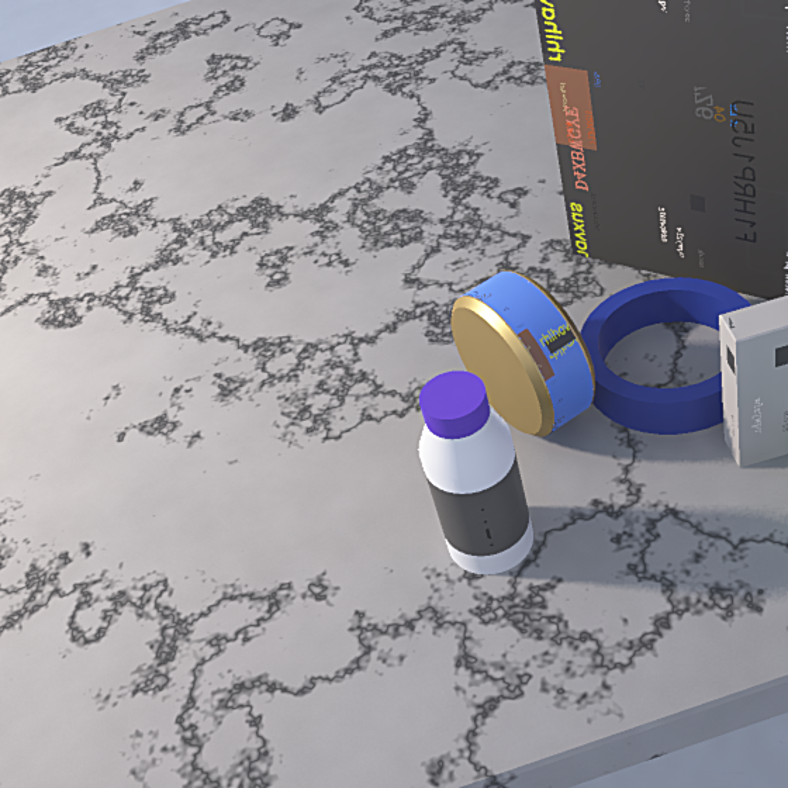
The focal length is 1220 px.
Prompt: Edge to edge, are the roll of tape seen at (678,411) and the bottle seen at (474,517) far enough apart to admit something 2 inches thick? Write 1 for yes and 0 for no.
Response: 1

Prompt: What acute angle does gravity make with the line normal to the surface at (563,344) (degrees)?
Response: 52

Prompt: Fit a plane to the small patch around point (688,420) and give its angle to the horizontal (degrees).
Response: 90

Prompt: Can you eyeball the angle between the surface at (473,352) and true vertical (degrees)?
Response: 0

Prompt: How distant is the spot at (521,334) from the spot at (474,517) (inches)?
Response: 4

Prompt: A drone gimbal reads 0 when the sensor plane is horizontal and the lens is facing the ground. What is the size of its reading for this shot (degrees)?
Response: 47

